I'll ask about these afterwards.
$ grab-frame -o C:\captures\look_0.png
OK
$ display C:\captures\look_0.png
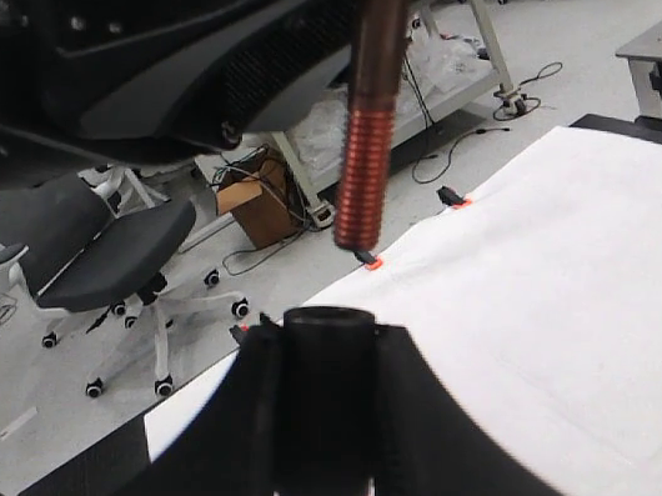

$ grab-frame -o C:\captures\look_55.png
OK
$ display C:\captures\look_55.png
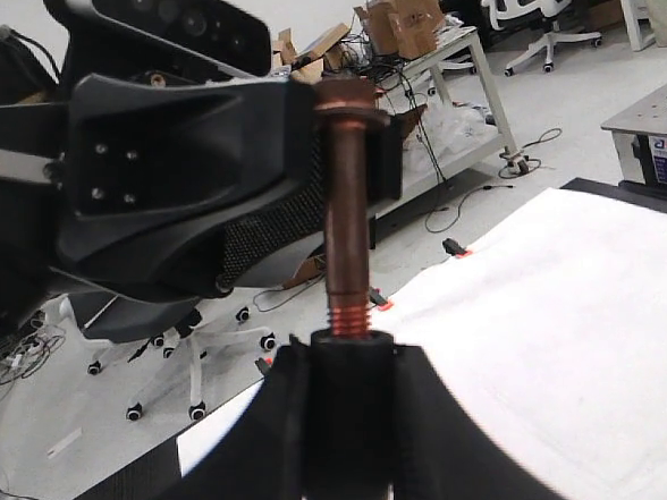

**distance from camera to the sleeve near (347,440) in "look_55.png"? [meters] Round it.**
0.1 m

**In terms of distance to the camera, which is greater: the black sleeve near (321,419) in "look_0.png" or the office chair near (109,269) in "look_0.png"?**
the office chair

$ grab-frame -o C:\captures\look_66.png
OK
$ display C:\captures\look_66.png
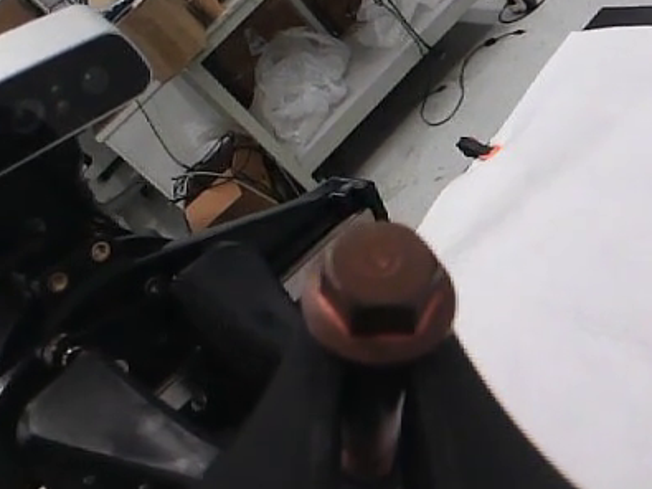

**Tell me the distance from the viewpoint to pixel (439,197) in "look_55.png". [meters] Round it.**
2.7 m

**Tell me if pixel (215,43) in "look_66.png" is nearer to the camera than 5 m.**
yep

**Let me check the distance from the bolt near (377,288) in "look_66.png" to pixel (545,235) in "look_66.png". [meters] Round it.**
0.6 m

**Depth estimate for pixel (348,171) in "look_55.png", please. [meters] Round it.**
0.1 m

